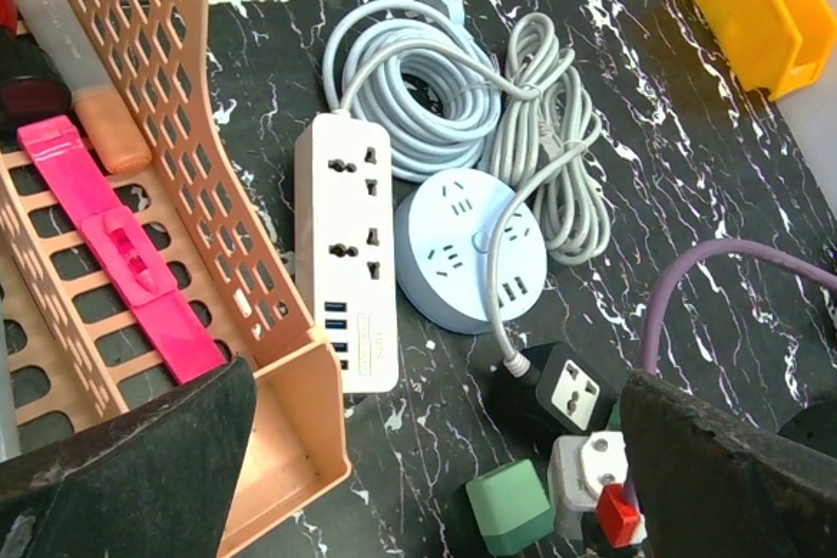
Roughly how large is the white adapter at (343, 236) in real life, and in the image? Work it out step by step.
Real span ≈ 15.7 cm
Opposite edges: (339, 114), (350, 392)
Span in the image = √((350 − 339)² + (392 − 114)²) = 278 px
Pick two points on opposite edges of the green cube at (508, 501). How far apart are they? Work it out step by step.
Real span ≈ 4.8 cm
Opposite edges: (495, 469), (527, 546)
Span in the image = √((527 − 495)² + (546 − 469)²) = 83 px
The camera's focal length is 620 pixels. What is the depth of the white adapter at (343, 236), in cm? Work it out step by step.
Depth = focal length × real span ÷ span in the image = 620 × 15.7 ÷ 278 = 35.0 cm
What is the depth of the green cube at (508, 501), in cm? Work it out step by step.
Depth = focal length × real span ÷ span in the image = 620 × 4.8 ÷ 83 = 35.9 cm
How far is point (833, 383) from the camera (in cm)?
62.9
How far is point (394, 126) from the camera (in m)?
0.400
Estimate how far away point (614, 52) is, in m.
0.604
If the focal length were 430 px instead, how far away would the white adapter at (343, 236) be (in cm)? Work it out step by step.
Depth = focal length × real span ÷ span in the image = 430 × 15.7 ÷ 278 = 24.3 cm
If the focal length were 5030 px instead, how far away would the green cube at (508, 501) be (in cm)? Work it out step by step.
Depth = focal length × real span ÷ span in the image = 5030 × 4.8 ÷ 83 = 290.9 cm
